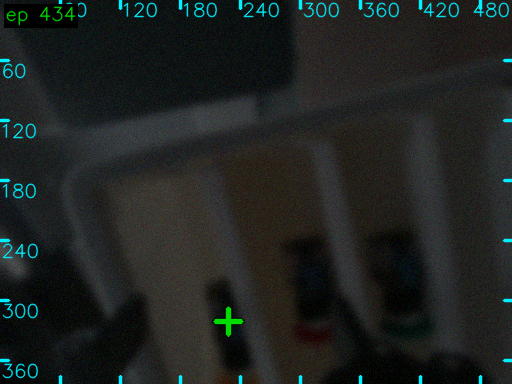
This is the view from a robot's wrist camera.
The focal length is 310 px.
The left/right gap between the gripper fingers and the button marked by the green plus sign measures 10 millimeters to the left.
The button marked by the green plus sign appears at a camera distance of 212 millimeters.
